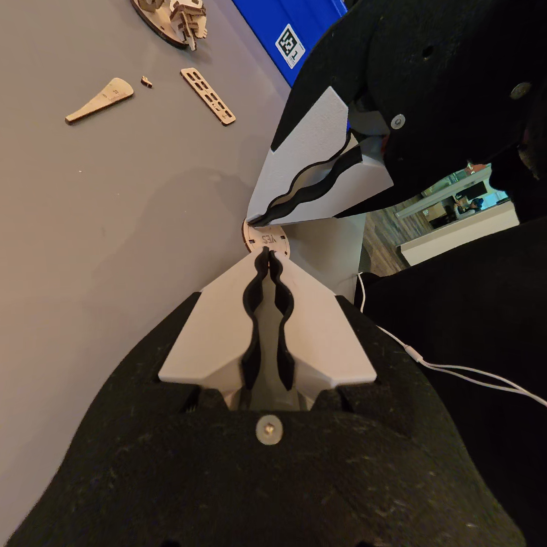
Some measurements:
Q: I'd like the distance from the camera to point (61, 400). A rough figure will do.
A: roughly 9 cm
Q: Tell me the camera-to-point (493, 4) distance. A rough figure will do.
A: roughly 7 cm
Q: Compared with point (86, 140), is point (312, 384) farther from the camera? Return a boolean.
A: false
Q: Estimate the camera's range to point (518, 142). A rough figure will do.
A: roughly 10 cm
